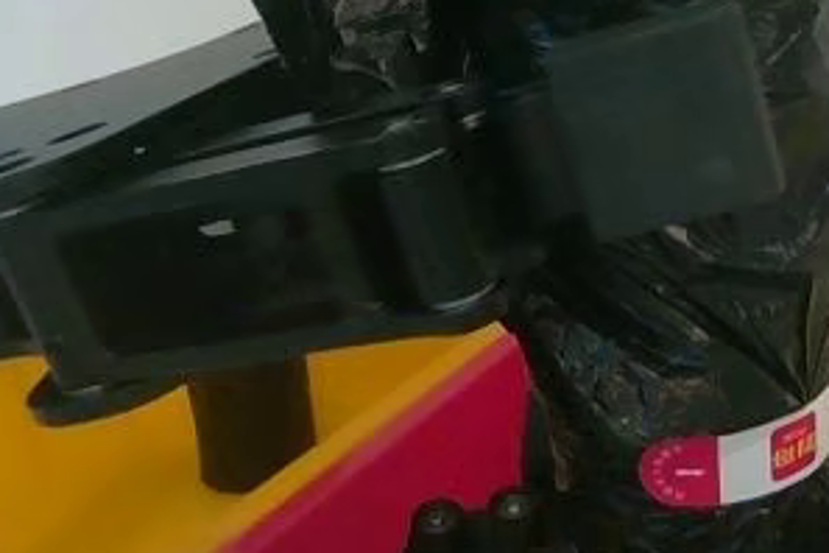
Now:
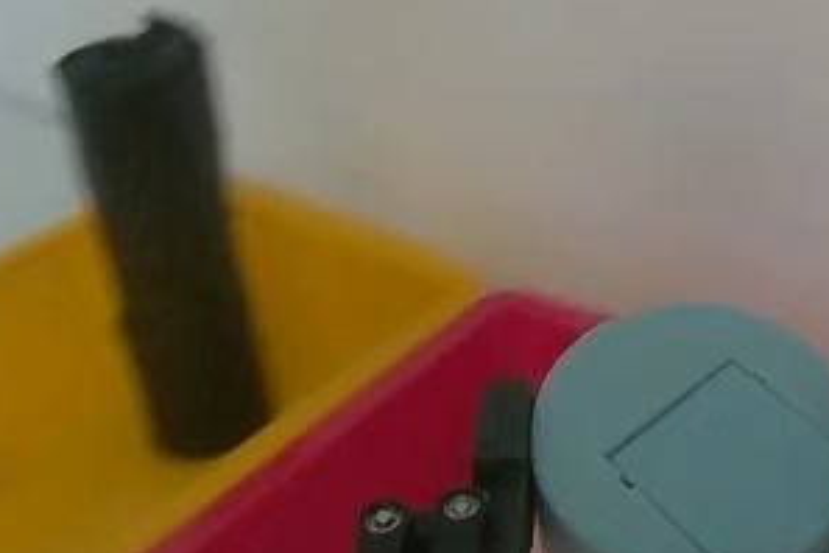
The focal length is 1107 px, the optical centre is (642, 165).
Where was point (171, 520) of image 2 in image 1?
[237, 523]
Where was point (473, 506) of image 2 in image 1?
on the gripper
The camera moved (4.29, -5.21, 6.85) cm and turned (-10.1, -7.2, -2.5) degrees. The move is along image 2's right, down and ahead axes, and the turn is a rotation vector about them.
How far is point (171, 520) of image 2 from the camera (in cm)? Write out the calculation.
Same point in image 1: (237, 523)
Lens distortion: small
With the camera's turn undone = (237, 523) rotated by (10.1, 7.2, 2.5) degrees = (391, 294)
Shift in y = 294 - 520 = -226 px
Pixels from centre = 294 - 165 = 129 px
Depth = (focal length × move down - pixels from centre × move ahead) / shift = (1107 × (-5.21) - 129 × 6.85) / (-226) = (-5767.47 - 883.65) / (-226) = -6651.12 / (-226) = 29.4 cm
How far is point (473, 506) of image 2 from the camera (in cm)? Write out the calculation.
Same point in image 1: it moves with the camera, so can't triangulate
Depth ≈ 14.7 cm
